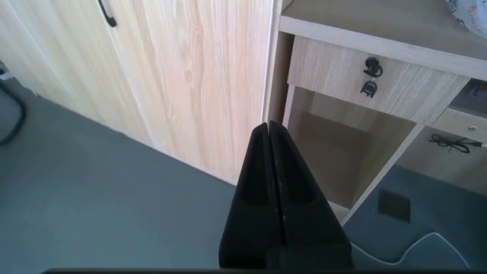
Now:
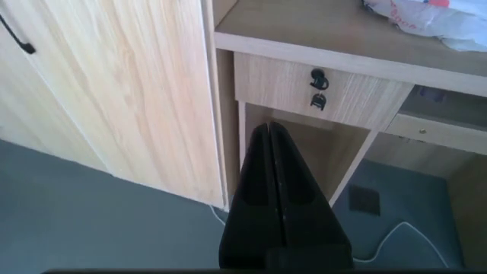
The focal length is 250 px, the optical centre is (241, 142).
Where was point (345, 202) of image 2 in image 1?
[373, 204]
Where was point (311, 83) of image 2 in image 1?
[365, 70]
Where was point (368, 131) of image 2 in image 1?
[413, 125]
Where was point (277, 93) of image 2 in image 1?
[328, 79]
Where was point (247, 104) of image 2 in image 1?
[297, 88]
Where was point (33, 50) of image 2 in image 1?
[115, 24]
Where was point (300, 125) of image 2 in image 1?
[337, 122]
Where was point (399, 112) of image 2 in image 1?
[449, 106]
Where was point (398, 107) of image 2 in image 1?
[449, 101]
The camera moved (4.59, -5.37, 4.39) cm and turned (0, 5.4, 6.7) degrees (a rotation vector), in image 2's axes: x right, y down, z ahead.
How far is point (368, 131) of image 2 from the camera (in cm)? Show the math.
Same point in image 1: (413, 125)
Lens distortion: small
Corrected for the turn = (413, 125) rotated by (0, -5.4, -6.7) degrees = (377, 108)
Parallax in y = 108 - 131 = -23 px
Pixels from centre = 108 - 142 = -34 px
Depth = (focal length * move down - pixels from centre * move ahead) / parallax = (250 * (-5.37) - (-34) * 4.39) / (-23) = (-1342.5 - (-149.26)) / (-23) = -1193.24 / (-23) = 51.9 cm
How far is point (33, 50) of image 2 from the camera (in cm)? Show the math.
Same point in image 1: (115, 24)
Lens distortion: small
Corrected for the turn = (115, 24) rotated by (0, -5.4, -6.7) degrees = (70, 35)
Parallax in x = 70 - 33 = 37 px
Pixels from centre = 70 - 241 = -171 px
Depth = (focal length * move right - pixels from centre * move ahead) / parallax = (250 * 4.59 - (-171) * 4.39) / 37 = (1147.5 - (-750.69)) / 37 = 1898.19 / 37 = 51.3 cm
